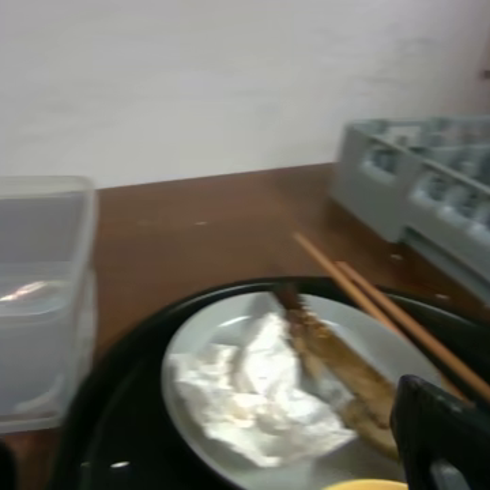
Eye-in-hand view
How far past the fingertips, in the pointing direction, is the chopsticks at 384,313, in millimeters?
The gripper's remaining advance to be level with the chopsticks at 384,313 is 238 mm.
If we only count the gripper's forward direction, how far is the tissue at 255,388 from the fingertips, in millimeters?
The forward distance from the fingertips along the tool axis to the tissue at 255,388 is 142 mm.
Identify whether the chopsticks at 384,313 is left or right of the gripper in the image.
To line up with the chopsticks at 384,313, the gripper must shift right.
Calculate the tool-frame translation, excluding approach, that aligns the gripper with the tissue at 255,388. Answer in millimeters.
In the tool frame, pointing the fingers straight at the tissue at 255,388 calls for a shift of 48 mm right and 133 mm down.
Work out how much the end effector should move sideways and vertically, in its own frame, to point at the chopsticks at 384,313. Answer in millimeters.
The sideways and vertical offset from the gripper's axis to the chopsticks at 384,313 is 171 mm right and 142 mm down.
